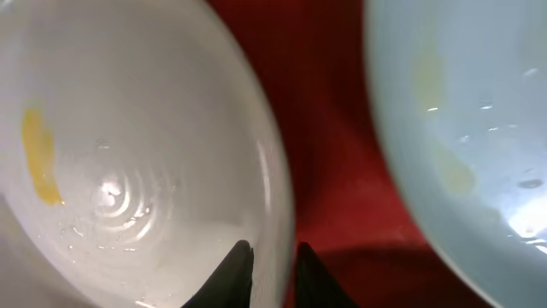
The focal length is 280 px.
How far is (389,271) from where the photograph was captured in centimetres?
10.1

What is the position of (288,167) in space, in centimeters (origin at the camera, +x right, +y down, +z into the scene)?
(0.6, 0.5, 10.2)

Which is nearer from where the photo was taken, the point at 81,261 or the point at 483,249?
the point at 483,249

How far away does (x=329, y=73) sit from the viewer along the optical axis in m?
0.091

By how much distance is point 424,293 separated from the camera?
0.326 feet

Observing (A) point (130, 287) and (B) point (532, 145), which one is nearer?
(B) point (532, 145)

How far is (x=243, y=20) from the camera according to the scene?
9.5 cm

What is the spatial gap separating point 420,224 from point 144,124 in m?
0.110

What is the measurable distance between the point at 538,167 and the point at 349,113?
56 millimetres

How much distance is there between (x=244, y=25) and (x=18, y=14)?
9.8cm

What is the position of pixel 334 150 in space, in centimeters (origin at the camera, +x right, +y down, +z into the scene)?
(2.2, -0.1, 9.6)

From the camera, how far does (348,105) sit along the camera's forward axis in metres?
0.092

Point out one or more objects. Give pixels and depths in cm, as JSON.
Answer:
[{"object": "white plate", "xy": [128, 154], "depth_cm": 11.8}, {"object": "pale blue plate", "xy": [462, 128], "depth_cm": 8.2}]

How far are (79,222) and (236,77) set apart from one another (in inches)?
4.23

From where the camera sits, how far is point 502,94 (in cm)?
7.8

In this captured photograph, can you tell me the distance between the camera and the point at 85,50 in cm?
11.1

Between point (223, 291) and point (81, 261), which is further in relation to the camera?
point (81, 261)

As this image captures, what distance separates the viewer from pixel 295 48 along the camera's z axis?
9.2cm
